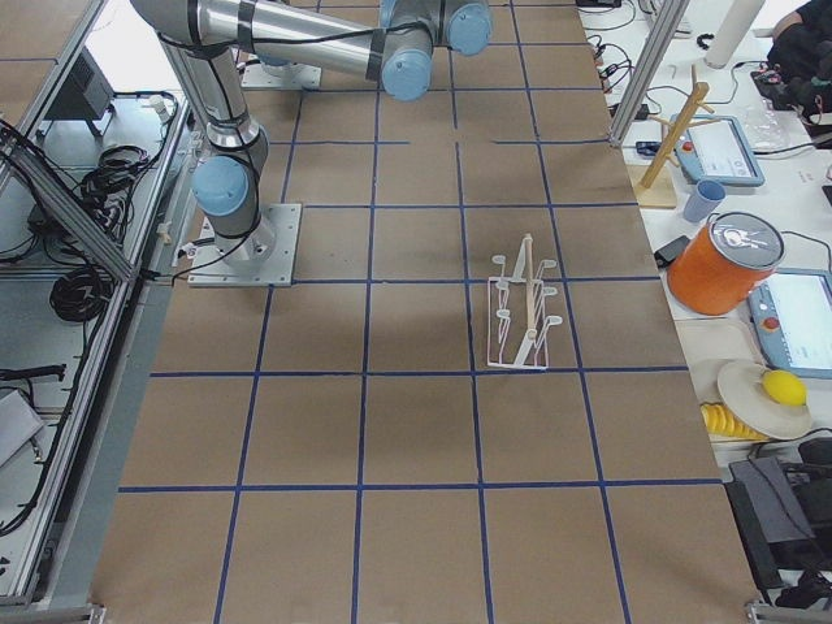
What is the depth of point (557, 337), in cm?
110.2
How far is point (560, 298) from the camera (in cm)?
114.8
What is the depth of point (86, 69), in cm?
220.0
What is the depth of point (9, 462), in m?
1.595
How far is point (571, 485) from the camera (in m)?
0.941
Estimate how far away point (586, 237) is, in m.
1.238
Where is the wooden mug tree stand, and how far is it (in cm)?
(672, 133), 125.5 cm
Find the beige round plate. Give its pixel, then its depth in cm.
(740, 388), 108.6 cm
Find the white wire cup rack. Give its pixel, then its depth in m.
(516, 319), 1.119 m
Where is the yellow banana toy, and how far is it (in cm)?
(719, 419), 104.2 cm
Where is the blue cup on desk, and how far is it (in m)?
(706, 196), 1.301 m
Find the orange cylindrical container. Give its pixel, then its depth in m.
(733, 252), 1.057 m
